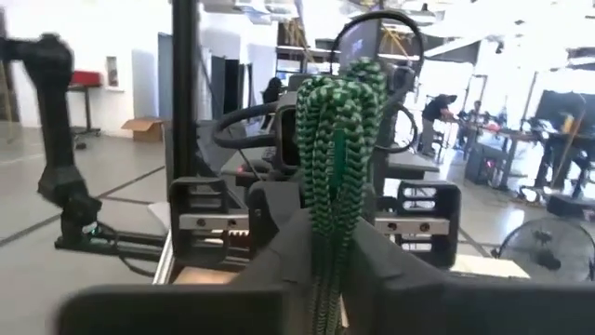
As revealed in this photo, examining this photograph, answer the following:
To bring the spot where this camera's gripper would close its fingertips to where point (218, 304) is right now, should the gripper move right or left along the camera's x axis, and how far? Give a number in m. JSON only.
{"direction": "left", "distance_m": 0.019}

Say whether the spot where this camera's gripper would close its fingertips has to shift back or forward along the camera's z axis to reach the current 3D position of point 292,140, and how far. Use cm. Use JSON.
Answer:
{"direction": "forward", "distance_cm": 15.6}

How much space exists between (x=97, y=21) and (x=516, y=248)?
5.998 meters

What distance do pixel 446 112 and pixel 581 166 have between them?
5.826 ft

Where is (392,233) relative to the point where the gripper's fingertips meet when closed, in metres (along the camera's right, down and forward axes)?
(0.051, 0.021, 0.078)

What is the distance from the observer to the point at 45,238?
2108 millimetres

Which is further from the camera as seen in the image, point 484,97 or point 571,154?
point 484,97

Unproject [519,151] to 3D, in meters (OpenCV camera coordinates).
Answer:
(3.088, -0.251, 4.089)

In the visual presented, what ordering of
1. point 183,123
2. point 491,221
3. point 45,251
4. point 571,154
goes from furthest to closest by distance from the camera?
point 571,154 → point 491,221 → point 45,251 → point 183,123

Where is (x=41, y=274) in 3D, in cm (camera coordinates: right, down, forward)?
(-149.6, 61.7, 175.1)

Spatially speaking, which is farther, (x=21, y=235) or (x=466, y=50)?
(x=466, y=50)

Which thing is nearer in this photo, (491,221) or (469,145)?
(491,221)

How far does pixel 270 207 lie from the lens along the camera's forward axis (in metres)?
0.168

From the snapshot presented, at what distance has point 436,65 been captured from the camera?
4554 millimetres

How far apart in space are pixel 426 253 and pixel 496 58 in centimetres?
537.2

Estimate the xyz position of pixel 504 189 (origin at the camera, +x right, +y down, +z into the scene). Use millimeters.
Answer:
(2951, 281, 4189)

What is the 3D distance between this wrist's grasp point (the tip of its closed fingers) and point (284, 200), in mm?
65

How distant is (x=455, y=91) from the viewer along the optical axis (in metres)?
4.622

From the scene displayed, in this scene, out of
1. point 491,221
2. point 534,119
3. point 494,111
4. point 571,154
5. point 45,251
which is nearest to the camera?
point 45,251

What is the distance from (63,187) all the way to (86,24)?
540.6cm

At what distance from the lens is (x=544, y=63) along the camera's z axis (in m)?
4.009

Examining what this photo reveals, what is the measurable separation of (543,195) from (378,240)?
15.432ft

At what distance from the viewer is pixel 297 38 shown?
4.637 m

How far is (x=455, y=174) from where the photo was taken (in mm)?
4741

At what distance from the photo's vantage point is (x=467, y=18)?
4.371 m

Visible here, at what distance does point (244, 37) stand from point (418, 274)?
505.6 centimetres

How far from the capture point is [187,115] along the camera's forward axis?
0.523 meters
